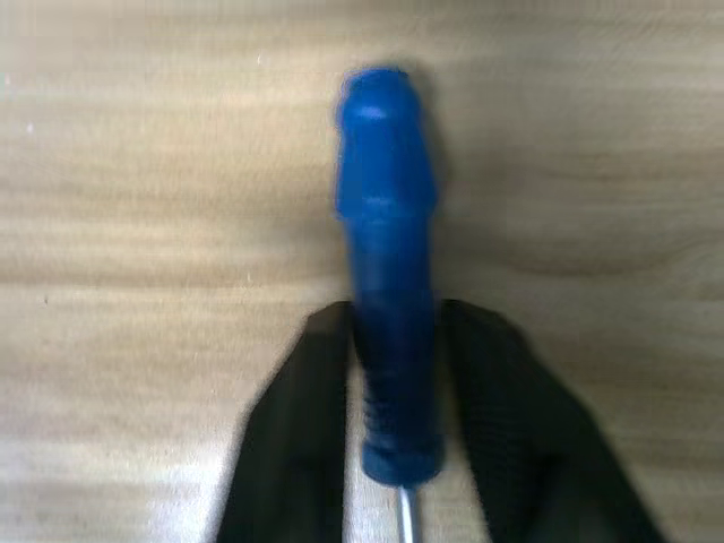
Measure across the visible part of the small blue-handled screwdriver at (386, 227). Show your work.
True span ≈ 8.7 cm
Edges: (383, 68), (392, 484)
Span in the image = √((392 - 383)² + (484 - 68)²) = 416 px
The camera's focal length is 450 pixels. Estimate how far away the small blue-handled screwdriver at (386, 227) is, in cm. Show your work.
Distance = focal length × true span / span in the image = 450 × 8.7 / 416 = 9.4 cm
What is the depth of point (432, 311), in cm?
9.3
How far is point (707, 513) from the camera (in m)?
0.101
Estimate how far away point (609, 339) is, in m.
0.101
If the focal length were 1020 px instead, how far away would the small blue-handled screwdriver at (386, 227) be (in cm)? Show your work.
Distance = focal length × true span / span in the image = 1020 × 8.7 / 416 = 21.3 cm
